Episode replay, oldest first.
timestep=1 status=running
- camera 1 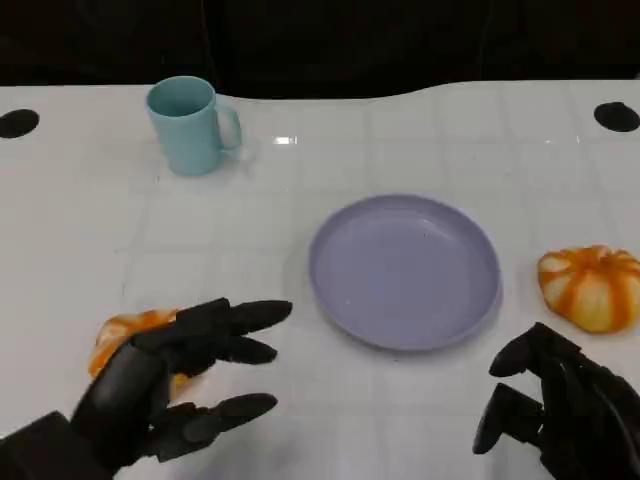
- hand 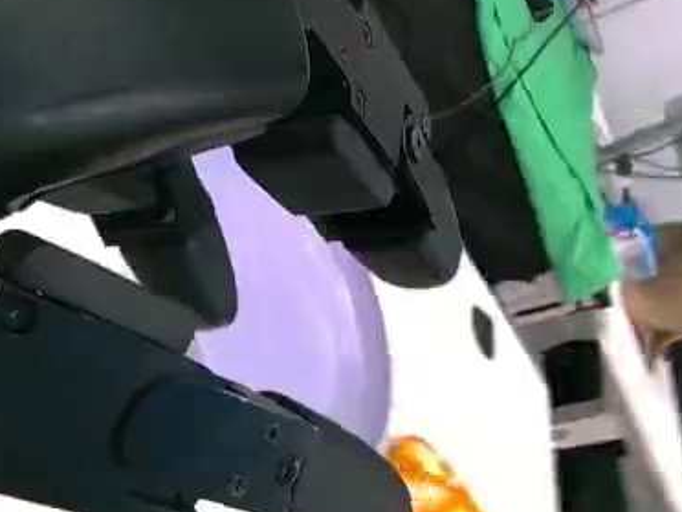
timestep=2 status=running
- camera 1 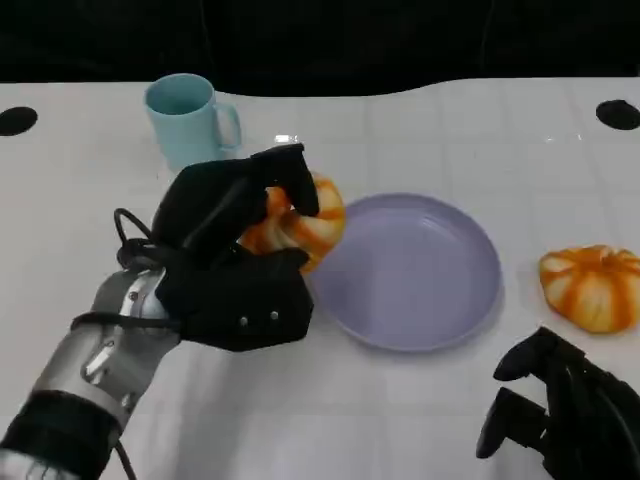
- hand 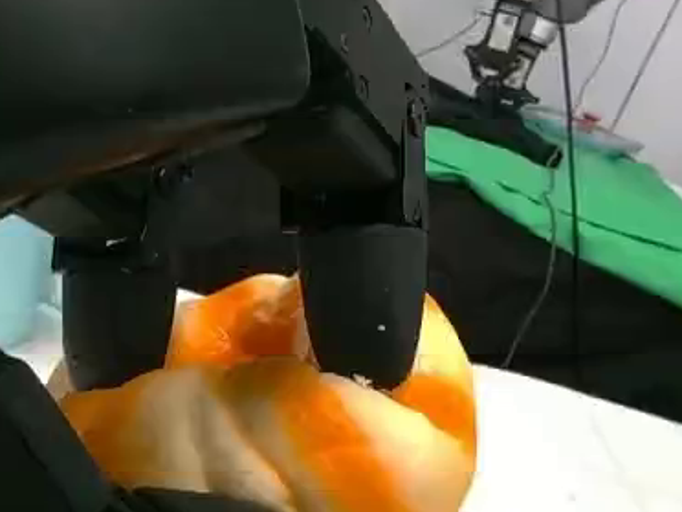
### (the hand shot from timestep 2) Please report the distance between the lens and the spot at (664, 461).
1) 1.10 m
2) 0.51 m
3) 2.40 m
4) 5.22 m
2) 0.51 m

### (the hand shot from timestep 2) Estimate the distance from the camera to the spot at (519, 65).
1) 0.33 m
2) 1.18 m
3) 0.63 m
2) 1.18 m

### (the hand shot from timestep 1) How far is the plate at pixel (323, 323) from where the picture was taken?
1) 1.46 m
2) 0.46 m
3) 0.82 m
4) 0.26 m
2) 0.46 m

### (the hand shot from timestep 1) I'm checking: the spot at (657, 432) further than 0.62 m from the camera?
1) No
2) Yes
2) Yes

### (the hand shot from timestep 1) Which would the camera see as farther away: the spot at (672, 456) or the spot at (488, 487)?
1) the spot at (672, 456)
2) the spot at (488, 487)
1) the spot at (672, 456)

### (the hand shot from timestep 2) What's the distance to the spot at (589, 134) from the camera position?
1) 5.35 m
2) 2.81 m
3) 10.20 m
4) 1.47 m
4) 1.47 m

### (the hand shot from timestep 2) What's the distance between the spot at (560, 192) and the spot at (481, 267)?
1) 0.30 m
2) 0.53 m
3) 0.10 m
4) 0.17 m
4) 0.17 m

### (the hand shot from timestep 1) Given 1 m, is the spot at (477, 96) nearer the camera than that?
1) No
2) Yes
2) Yes

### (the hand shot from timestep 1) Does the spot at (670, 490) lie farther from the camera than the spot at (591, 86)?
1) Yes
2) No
2) No

